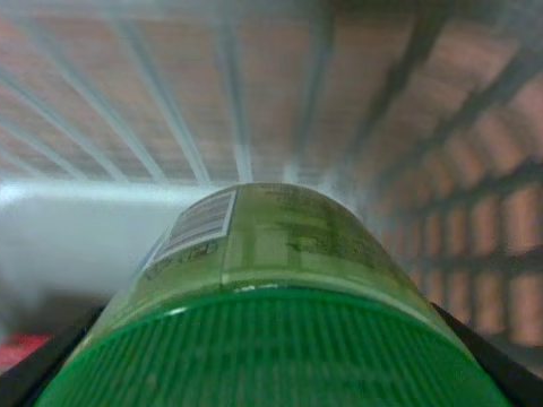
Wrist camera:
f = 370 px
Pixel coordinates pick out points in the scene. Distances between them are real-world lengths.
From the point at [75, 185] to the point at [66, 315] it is 111 millimeters.
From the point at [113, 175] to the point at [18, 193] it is 94 millimeters.
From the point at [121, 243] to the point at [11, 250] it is 96 millimeters.
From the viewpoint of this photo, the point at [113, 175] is 299 millimeters away.
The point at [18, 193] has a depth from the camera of 316 millimeters.
